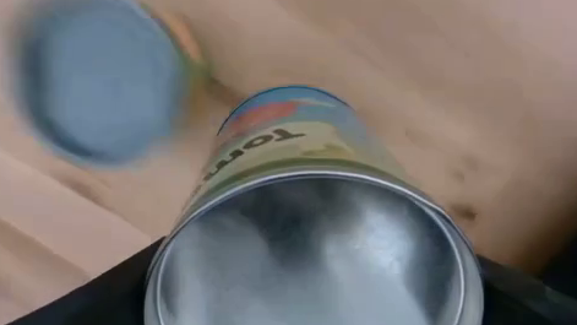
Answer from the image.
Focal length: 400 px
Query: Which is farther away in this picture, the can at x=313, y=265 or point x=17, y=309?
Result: Point x=17, y=309 is the farther one.
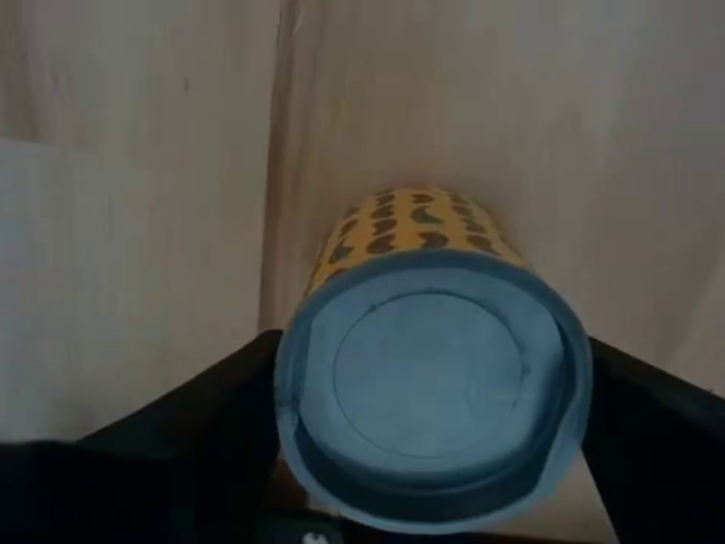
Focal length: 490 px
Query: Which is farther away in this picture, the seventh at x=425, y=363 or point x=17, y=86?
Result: Point x=17, y=86 is the farther one.
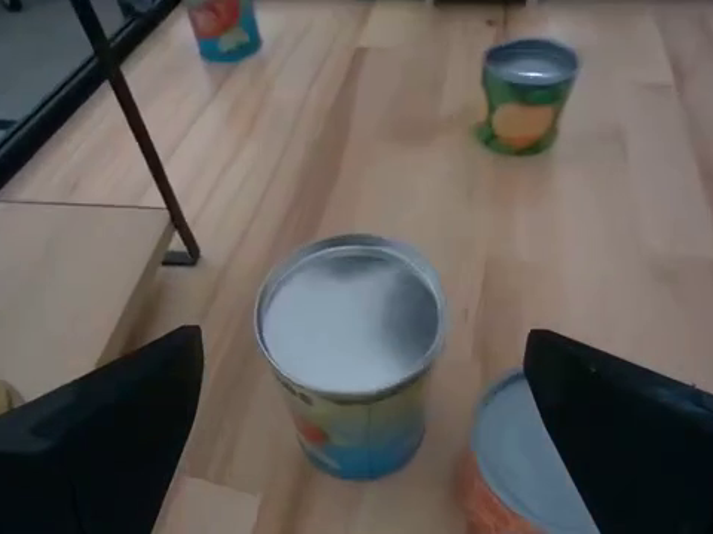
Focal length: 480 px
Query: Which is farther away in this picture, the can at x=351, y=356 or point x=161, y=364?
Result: The can at x=351, y=356 is the farther one.
